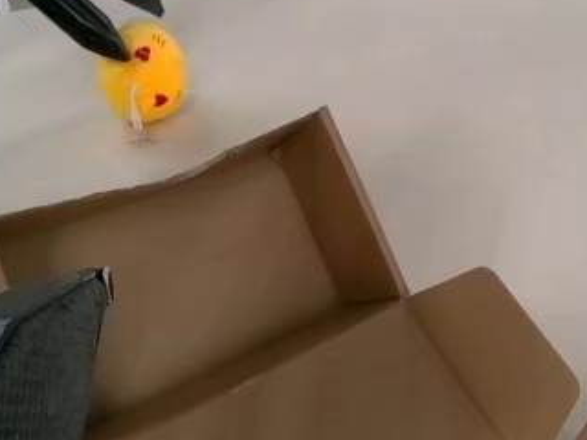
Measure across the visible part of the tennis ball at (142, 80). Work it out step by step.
Physical size ~ 6.2 cm
Edges: (142, 24), (142, 120)
Size in pixels = 120 - 24 = 96 px
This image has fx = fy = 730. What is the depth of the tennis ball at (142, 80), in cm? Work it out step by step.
Distance = focal length * physical size / size in pixels = 730 * 6.2 / 96 = 47.1 cm
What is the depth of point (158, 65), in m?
0.470
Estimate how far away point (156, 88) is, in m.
0.479
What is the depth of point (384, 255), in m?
0.297
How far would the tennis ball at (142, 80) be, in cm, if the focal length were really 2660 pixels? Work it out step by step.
Distance = focal length * physical size / size in pixels = 2660 * 6.2 / 96 = 171.8 cm
